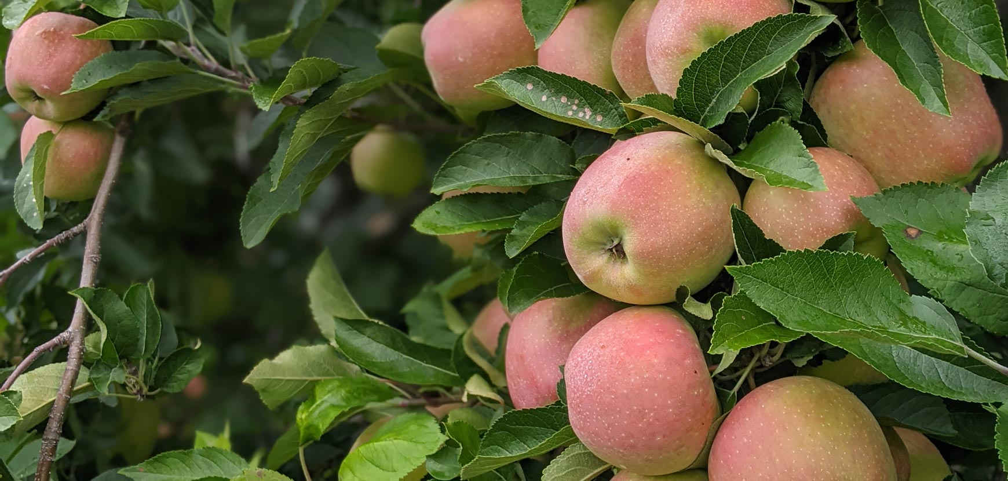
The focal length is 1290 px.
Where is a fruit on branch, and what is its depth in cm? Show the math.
Pixel: (650, 219)
Edges: (580, 277), (717, 163)
Span in the image = sqrt((717 - 580)**2 + (277 - 163)**2) = 178 px
True span ~ 7.7 cm
Depth = focal length * true span / span in the image = 1290 * 7.7 / 178 = 55.8 cm
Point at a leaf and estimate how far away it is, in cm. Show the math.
Pixel: (741, 64)
Edges: (674, 112), (832, 15)
Span in the image = sqrt((832 - 674)**2 + (112 - 15)**2) = 185 px
True span ~ 7.8 cm
Depth = focal length * true span / span in the image = 1290 * 7.8 / 185 = 54.4 cm
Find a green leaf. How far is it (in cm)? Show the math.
Pixel: (846, 298)
Edges: (729, 268), (961, 335)
Span in the image = sqrt((961 - 729)**2 + (335 - 268)**2) = 241 px
True span ~ 9.6 cm
Depth = focal length * true span / span in the image = 1290 * 9.6 / 241 = 51.4 cm
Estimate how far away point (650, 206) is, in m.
0.547
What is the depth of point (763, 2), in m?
0.568
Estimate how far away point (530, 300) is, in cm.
61.2
